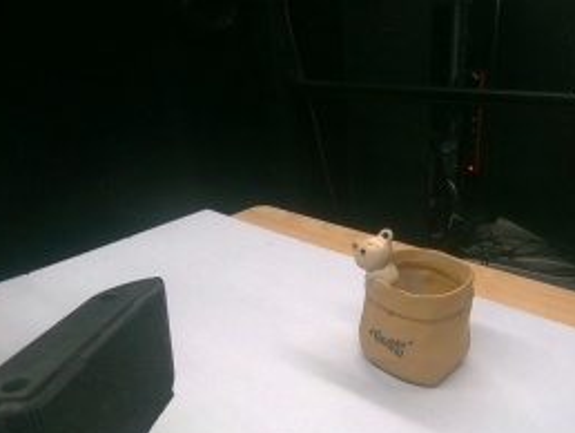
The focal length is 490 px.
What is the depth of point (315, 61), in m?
1.466
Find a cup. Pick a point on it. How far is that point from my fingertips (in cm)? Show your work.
Where the fingertips would meet: pixel (377, 293), depth ≈ 11.2 cm
Cup: pixel (415, 318), depth ≈ 32.6 cm
Ahead = object depth - fingertip depth = 32.6 - 11.2 = 21.4 cm
Right of the fingertips ≈ 4.3 cm
Down from the fingertips ≈ 2.9 cm
Total distance = √(ahead² + right² + down²) = √(21.4² + 4.3² + 2.9²) = 22.0 cm
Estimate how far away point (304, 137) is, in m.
1.576
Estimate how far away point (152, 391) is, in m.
0.086
